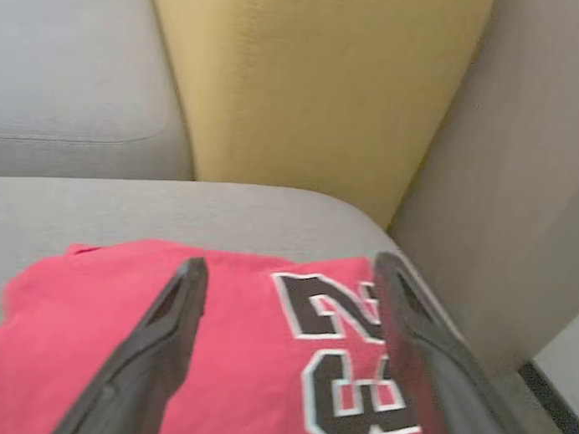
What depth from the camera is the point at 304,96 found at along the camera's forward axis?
445 millimetres

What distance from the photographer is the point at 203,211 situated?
360 millimetres

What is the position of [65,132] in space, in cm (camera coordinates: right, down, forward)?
(-25.0, -9.4, 45.9)

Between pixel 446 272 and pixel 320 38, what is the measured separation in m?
0.34

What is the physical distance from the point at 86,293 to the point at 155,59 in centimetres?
57.2

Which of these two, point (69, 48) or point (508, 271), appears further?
point (69, 48)

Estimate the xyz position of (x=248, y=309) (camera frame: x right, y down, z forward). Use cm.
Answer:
(-2.3, 5.2, 22.8)

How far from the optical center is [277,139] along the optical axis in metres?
0.47

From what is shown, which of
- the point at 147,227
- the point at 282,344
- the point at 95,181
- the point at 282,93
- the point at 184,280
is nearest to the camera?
the point at 184,280

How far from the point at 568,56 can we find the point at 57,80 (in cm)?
56.6

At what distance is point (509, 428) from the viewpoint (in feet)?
0.20

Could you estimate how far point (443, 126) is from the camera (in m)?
0.55

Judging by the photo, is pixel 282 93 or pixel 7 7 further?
pixel 7 7

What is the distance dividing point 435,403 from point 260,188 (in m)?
0.37

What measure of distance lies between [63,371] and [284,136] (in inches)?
14.01

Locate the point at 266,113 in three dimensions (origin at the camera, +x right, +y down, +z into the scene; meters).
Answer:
(-0.025, -0.112, 0.453)

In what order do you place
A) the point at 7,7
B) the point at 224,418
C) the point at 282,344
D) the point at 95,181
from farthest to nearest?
the point at 7,7, the point at 95,181, the point at 282,344, the point at 224,418

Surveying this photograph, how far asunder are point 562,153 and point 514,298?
18.9 cm

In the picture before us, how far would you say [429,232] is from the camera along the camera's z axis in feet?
1.91

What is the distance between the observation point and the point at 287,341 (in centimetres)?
21.4

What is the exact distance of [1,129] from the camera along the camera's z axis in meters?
0.43

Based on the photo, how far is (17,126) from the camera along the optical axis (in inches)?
17.36

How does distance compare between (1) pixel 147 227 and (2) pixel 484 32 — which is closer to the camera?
(1) pixel 147 227
